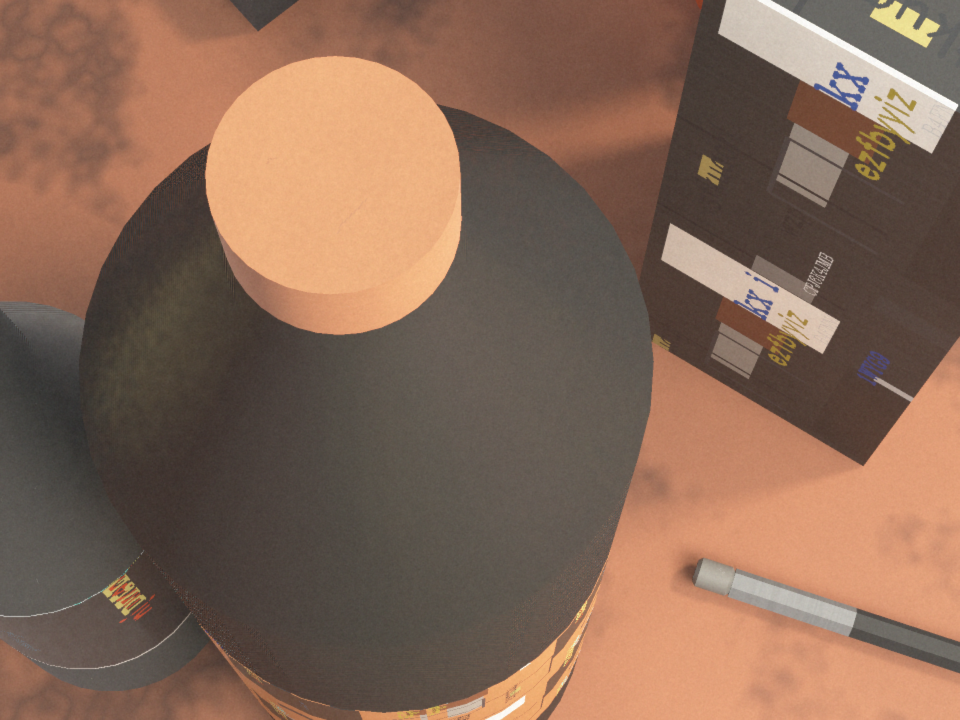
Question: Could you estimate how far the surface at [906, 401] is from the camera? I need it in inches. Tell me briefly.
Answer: Roughly 19.6 inches from the viewpoint.

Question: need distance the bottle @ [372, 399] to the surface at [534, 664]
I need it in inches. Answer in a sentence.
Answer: It's about 5.3 inches.

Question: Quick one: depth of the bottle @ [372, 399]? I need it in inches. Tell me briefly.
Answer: Looks like 10.9 inches.

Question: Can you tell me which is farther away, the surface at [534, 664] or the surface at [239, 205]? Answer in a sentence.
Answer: The surface at [534, 664] sits farther back.

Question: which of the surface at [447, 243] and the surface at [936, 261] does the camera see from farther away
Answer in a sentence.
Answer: It would be the surface at [936, 261].

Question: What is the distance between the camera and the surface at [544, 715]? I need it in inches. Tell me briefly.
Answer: About 20.3 inches from the camera.

